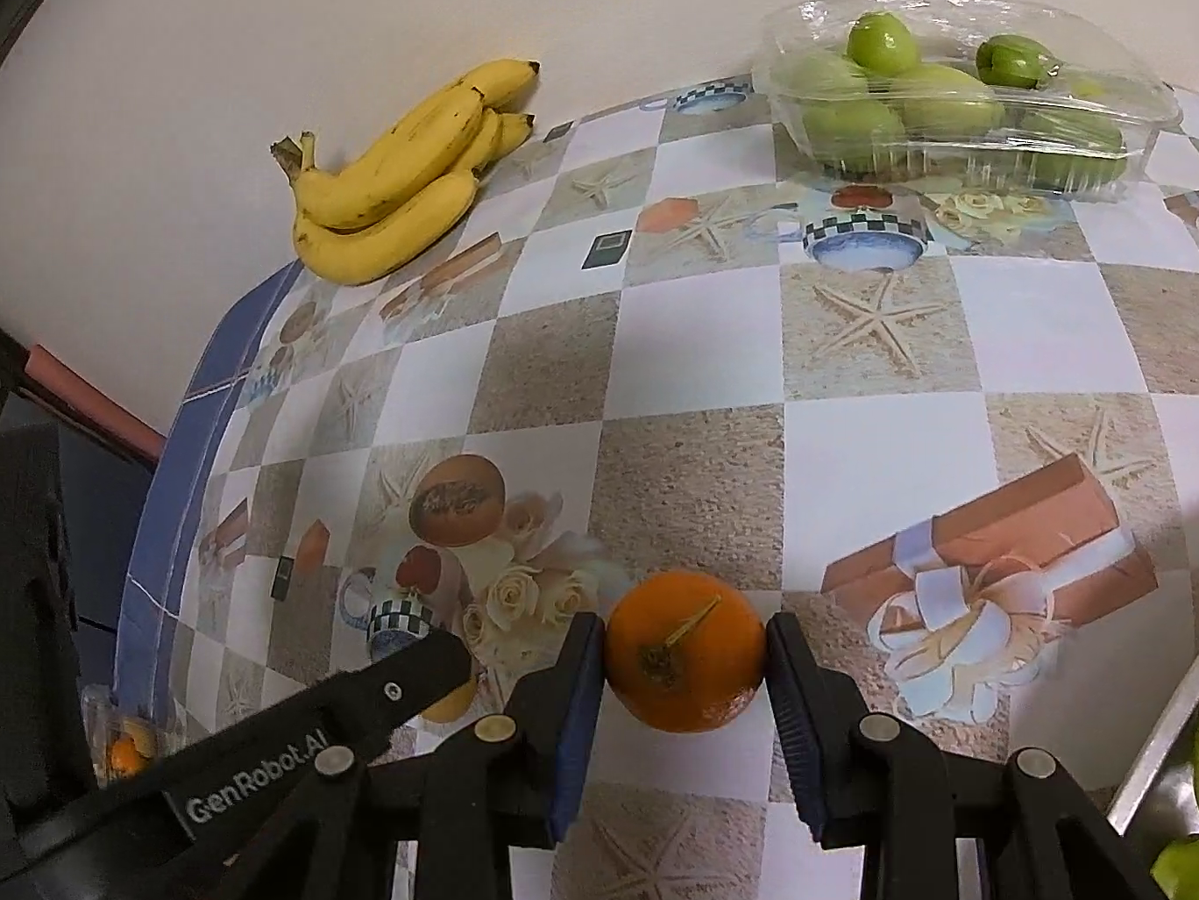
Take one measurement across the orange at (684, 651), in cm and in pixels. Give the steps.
Physical size ≈ 3.5 cm
Endpoints: (684, 571), (684, 732)
Size in the image = 732 − 571 = 161 px
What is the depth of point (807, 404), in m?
0.17
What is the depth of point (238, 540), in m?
0.27
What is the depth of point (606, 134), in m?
0.29
